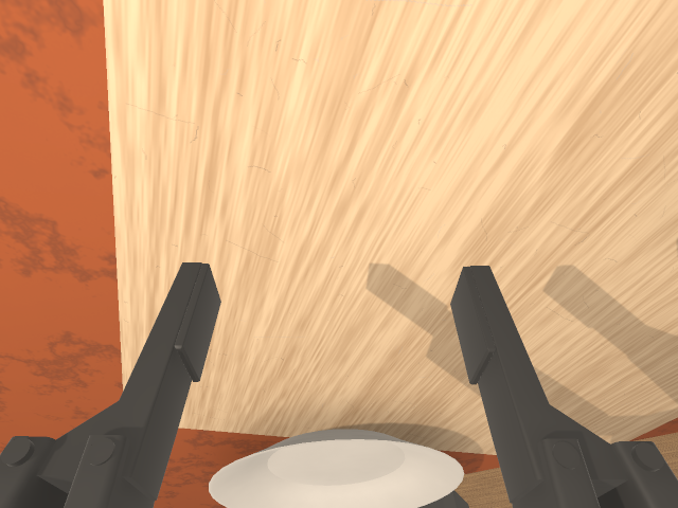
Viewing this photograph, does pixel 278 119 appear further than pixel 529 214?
No

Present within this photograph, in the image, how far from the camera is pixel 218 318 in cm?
20.9

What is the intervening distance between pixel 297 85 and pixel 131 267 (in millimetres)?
114

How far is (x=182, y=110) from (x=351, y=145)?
0.191 feet

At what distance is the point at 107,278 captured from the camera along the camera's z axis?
185 millimetres

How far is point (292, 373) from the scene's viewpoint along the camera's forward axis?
0.25 metres

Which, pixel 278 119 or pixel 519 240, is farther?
pixel 519 240

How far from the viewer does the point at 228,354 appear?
0.23 meters

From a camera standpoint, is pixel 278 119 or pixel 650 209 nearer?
pixel 278 119

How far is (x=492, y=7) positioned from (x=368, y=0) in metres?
0.04

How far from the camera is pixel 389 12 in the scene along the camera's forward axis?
115 millimetres

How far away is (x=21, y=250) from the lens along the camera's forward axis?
0.17m

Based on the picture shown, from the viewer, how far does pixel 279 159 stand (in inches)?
5.75

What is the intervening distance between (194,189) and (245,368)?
0.436 ft

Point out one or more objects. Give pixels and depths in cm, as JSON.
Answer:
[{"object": "plate", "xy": [338, 473], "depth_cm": 37.4}]

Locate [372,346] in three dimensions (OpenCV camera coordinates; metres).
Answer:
(0.020, 0.055, 0.235)

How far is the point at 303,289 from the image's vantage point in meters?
0.20

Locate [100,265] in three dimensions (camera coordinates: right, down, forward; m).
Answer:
(-0.108, 0.005, 0.179)
